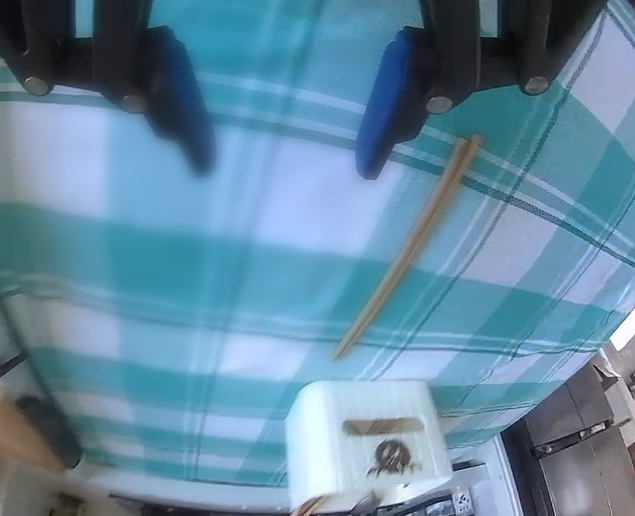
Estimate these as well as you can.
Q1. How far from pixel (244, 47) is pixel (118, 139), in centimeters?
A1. Approximately 8.8 cm

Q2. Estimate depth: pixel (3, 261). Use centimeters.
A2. Approximately 19.2 cm

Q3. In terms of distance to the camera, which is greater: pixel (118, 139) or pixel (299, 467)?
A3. Pixel (299, 467)

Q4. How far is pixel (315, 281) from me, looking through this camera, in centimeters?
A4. Approximately 25.6 cm

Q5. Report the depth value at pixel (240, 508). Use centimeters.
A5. Approximately 58.6 cm

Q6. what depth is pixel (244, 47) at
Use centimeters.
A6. Approximately 14.7 cm

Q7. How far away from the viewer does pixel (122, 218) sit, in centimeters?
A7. Approximately 19.8 cm

